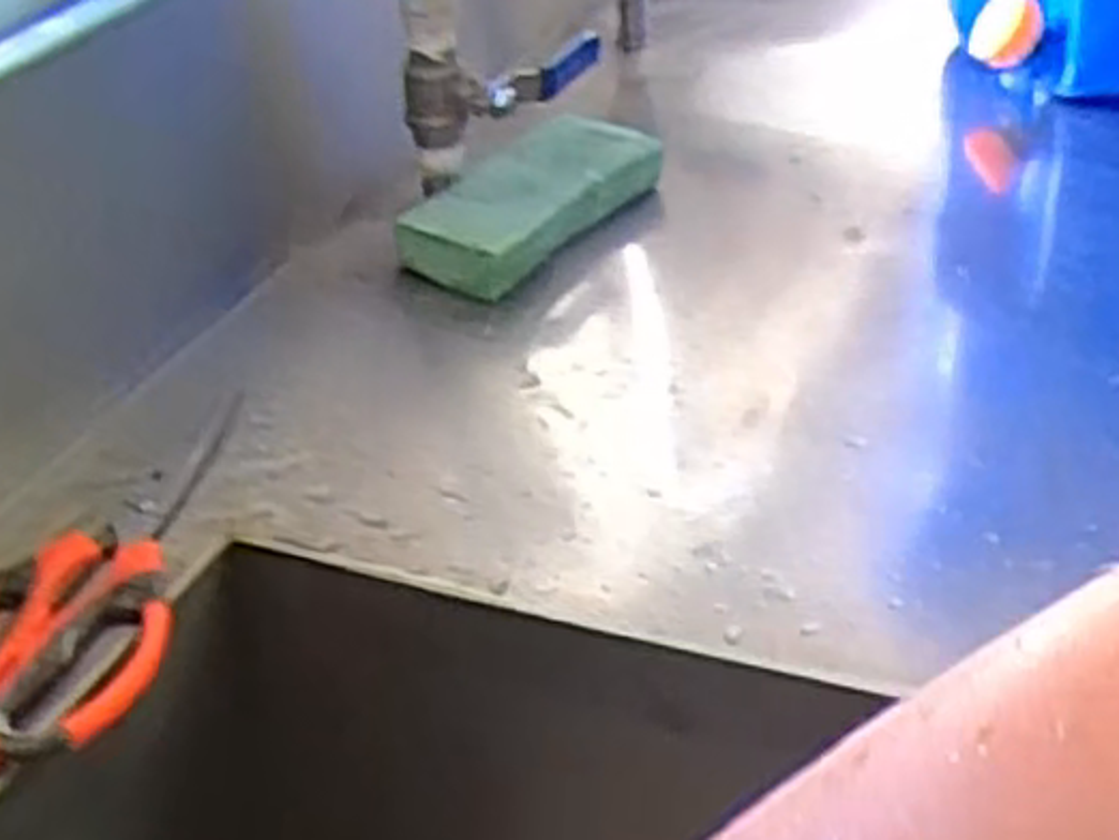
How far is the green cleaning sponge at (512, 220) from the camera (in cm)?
72.7
